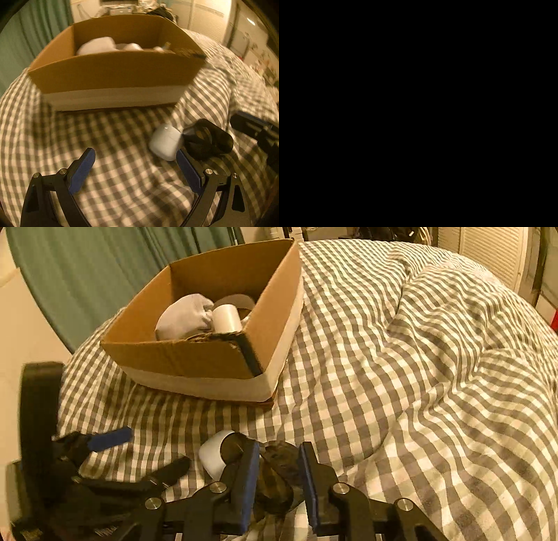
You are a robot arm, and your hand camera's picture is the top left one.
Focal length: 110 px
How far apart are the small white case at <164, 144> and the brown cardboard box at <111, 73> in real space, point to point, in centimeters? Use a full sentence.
The 3D distance between the small white case at <164, 144> and the brown cardboard box at <111, 73> comes to 10.7 cm.
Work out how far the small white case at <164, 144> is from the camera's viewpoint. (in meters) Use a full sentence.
From the lens, the small white case at <164, 144> is about 0.136 m away.
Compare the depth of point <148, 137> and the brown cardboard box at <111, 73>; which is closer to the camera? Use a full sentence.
Weighing point <148, 137> against the brown cardboard box at <111, 73> for camera distance, the nearer is the brown cardboard box at <111, 73>.
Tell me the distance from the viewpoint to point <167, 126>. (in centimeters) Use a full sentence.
Measured from the camera, point <167, 126> is 14.8 cm away.
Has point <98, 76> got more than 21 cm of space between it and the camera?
No
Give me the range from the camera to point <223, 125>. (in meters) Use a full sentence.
Seen from the camera, point <223, 125> lies at a depth of 0.149 m.
